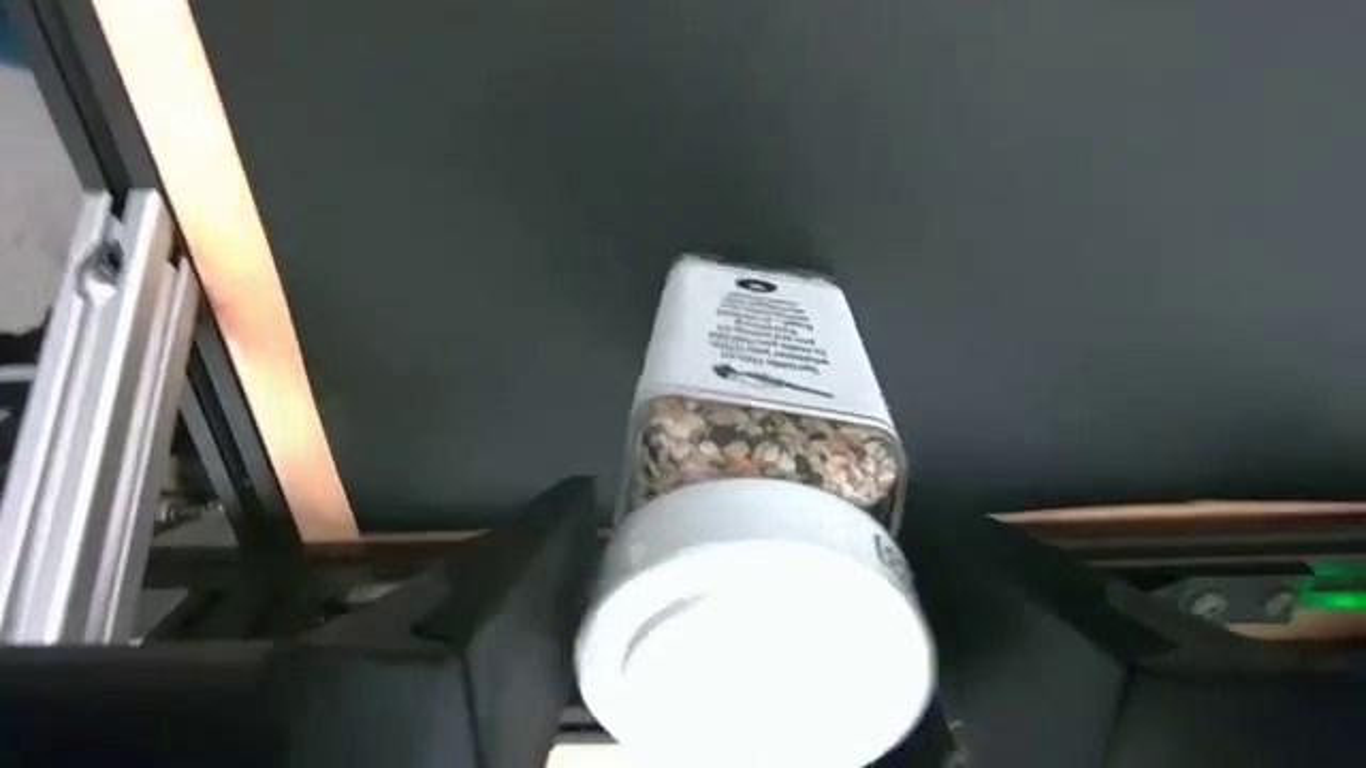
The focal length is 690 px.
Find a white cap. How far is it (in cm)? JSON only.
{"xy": [756, 653], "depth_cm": 8.2}
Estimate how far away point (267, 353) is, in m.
0.182
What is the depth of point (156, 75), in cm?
15.2
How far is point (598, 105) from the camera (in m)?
0.154
